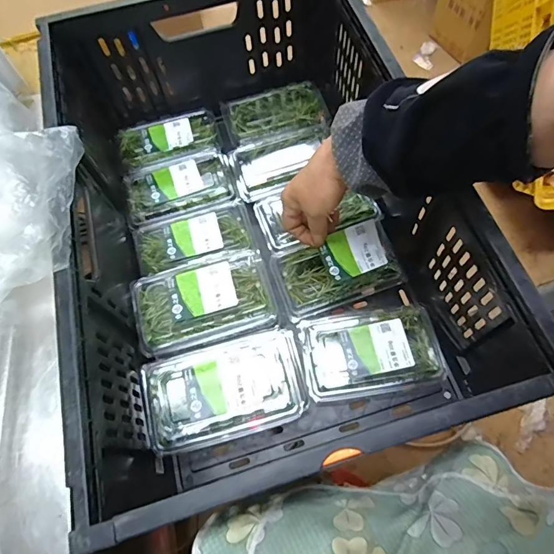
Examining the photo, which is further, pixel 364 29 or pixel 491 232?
pixel 364 29

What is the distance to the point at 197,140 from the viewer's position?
64.5 centimetres

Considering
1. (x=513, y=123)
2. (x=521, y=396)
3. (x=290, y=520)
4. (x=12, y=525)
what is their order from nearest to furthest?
(x=513, y=123)
(x=521, y=396)
(x=12, y=525)
(x=290, y=520)

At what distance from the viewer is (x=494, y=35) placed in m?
0.893

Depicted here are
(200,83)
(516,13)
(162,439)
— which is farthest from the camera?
(516,13)

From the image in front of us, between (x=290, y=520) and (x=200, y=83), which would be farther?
(x=200, y=83)

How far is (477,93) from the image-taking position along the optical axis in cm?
26.9

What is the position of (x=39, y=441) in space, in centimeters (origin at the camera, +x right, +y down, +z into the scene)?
(-21.0, 14.6, 36.5)

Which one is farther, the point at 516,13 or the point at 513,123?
the point at 516,13

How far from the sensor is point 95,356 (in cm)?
36.9

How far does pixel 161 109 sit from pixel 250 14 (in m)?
0.206

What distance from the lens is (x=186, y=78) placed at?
640 mm

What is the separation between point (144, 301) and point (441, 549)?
389 millimetres

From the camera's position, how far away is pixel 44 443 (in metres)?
0.365

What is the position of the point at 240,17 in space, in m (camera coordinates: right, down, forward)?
(-0.051, -0.366, 0.572)

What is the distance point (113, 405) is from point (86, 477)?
8.6cm

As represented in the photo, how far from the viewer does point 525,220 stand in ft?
3.202

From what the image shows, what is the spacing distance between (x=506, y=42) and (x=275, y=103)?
1.780 feet

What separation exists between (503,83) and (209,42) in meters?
0.468

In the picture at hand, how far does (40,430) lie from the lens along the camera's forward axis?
36.9 cm

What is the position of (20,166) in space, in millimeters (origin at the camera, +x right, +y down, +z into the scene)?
(-220, -95, 353)

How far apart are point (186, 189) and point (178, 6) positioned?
239 mm

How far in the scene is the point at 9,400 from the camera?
14.80 inches
